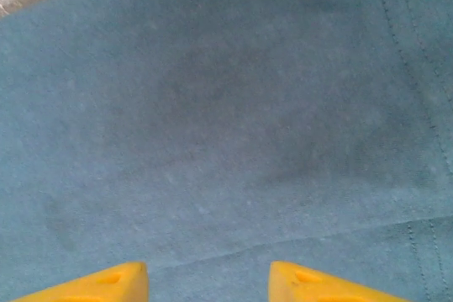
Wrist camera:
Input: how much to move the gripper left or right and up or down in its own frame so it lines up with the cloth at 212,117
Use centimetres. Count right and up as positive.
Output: 0.2, 3.0
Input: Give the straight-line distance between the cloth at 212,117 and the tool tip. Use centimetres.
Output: 5.8
